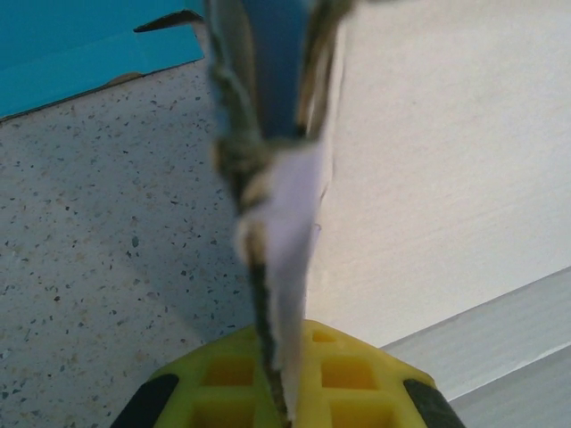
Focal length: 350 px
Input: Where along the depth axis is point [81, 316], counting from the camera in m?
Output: 0.153
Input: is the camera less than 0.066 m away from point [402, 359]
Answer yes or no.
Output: No.
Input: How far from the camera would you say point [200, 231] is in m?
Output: 0.170
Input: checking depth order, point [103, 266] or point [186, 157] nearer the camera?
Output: point [103, 266]
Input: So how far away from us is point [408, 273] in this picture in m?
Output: 0.118
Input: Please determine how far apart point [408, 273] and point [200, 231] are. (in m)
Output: 0.099
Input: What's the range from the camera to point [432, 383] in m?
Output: 0.061
